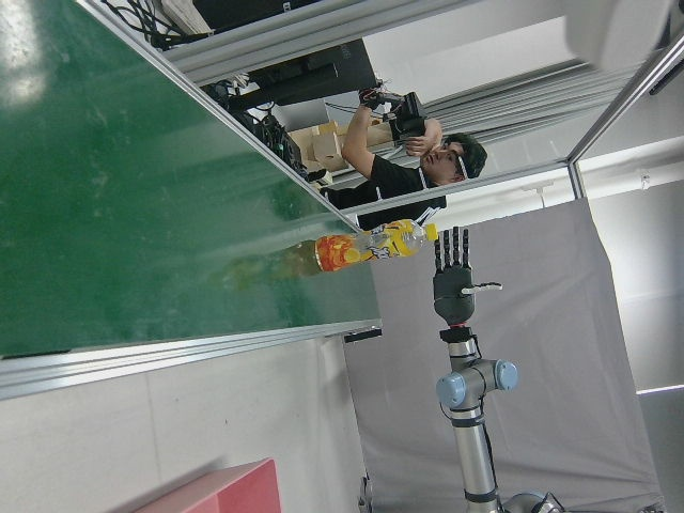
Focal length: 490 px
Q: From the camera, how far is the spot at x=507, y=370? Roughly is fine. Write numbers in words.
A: one hundred twenty-five centimetres
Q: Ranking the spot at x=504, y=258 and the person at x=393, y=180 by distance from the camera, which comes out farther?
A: the person at x=393, y=180
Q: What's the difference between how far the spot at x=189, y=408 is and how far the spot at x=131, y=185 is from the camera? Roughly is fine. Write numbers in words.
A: thirty-nine centimetres
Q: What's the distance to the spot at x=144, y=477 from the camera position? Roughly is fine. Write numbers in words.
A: sixty-three centimetres
